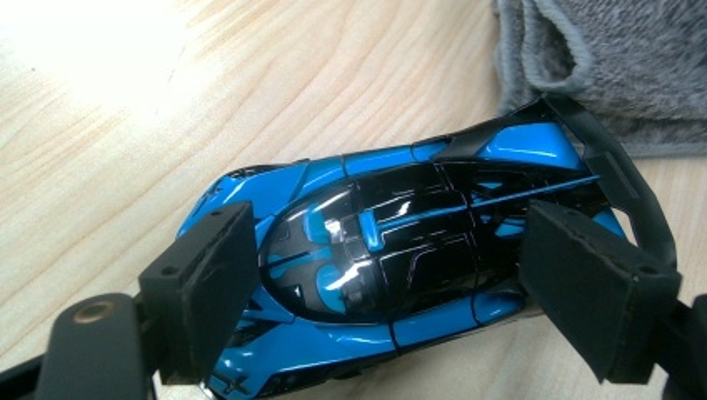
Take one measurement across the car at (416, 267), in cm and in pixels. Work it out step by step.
Physical size ~ 6.2 cm
Opposite edges: (388, 149), (434, 342)
Size in pixels = sqrt((434 - 388)**2 + (342 - 149)**2) = 198 px
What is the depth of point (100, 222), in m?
0.129
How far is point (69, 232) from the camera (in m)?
0.127
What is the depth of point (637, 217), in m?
0.109
